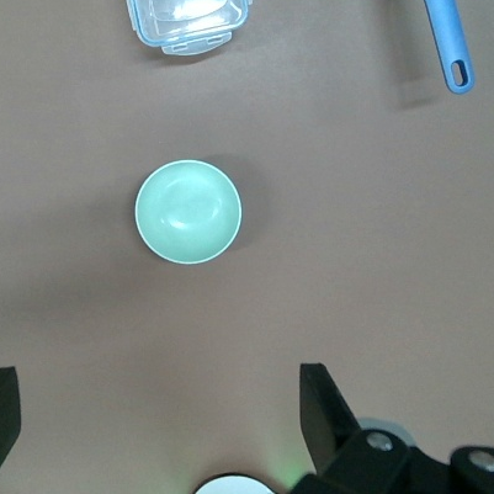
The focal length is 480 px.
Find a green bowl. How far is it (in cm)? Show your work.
Location: (186, 210)
Edge pixels: (151, 174), (224, 248)
Apparent span = sqrt((224 - 151)**2 + (248 - 174)**2) = 104 px
Real span ~ 13.5 cm
Depth = focal length * real span / apparent span = 480 * 13.5 / 104 = 62.3 cm
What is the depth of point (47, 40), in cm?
61.4
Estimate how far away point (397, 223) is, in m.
0.639
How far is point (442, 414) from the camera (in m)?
0.684
